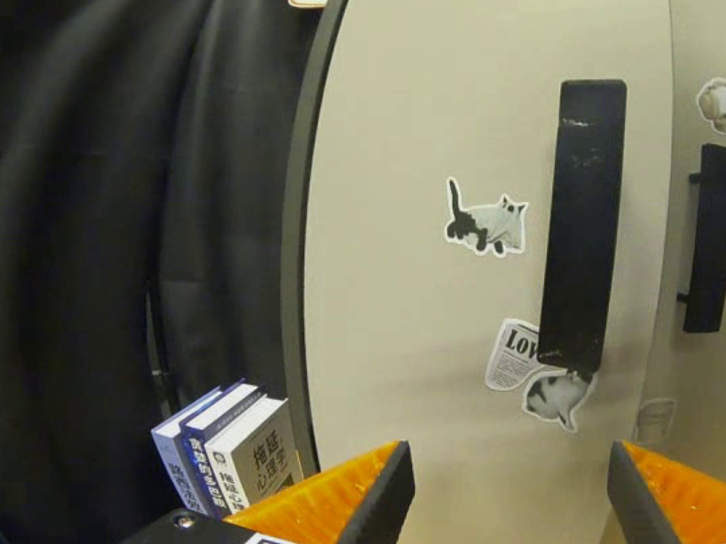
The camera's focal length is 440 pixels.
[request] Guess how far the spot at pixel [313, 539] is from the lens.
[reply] 8.6 cm
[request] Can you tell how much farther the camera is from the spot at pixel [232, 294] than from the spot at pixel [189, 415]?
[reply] 28.7 cm
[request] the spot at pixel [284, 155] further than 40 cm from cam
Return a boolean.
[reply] true
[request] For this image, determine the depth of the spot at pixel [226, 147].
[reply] 70.5 cm
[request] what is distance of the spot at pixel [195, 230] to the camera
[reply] 70.7 cm
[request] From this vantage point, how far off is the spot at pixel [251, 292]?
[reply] 73.9 cm
